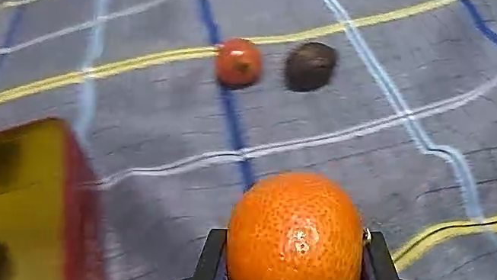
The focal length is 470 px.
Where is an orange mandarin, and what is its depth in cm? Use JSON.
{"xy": [295, 252], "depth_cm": 10.0}
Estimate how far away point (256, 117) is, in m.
0.294
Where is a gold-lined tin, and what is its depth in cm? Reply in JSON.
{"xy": [49, 141], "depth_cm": 24.2}
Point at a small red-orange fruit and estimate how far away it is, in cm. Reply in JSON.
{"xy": [237, 60], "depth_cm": 30.6}
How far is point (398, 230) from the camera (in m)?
0.225
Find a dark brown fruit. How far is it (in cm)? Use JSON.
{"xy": [310, 64], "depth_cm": 30.2}
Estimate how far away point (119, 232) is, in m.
0.238
